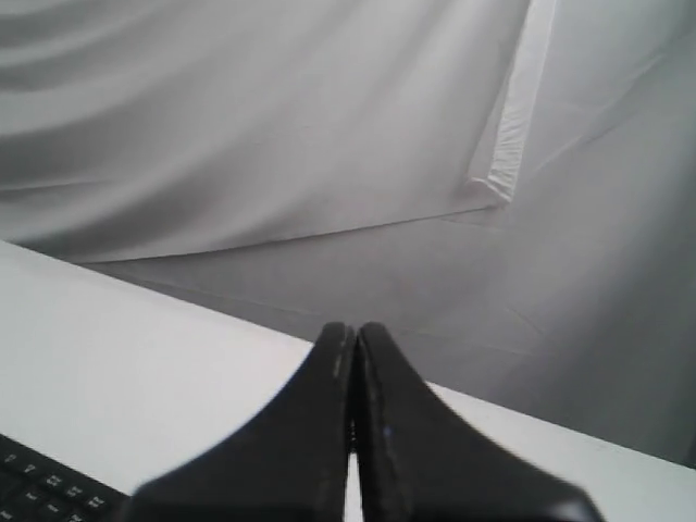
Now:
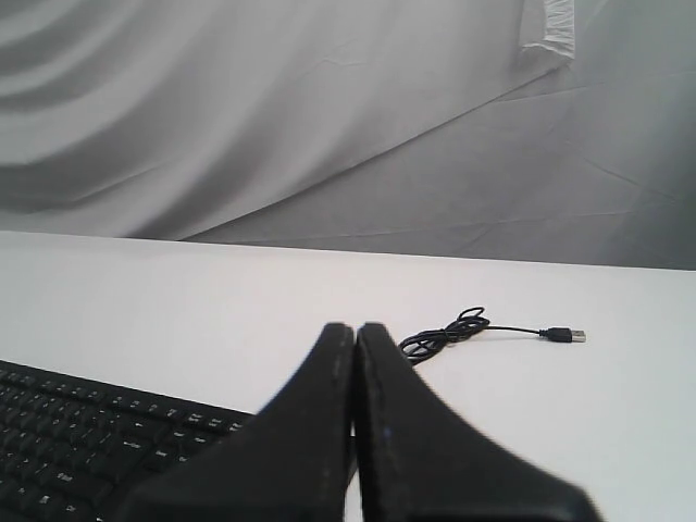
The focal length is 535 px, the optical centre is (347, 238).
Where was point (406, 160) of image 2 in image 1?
[340, 248]
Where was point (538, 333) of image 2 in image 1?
hidden
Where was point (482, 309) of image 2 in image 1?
hidden
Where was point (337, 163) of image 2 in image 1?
[273, 232]
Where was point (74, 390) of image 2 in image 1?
out of view
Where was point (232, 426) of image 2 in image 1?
[92, 501]
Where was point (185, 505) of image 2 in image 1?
on the gripper
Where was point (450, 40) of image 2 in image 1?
[408, 154]
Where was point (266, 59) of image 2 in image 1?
[234, 116]
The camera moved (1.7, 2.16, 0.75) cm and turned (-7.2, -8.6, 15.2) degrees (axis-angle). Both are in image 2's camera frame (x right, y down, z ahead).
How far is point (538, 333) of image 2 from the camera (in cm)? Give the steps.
Match in image 1: hidden, so can't triangulate
Depth ≈ 51.0 cm
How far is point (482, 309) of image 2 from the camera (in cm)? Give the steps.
Match in image 1: hidden, so can't triangulate
Depth ≈ 55.9 cm
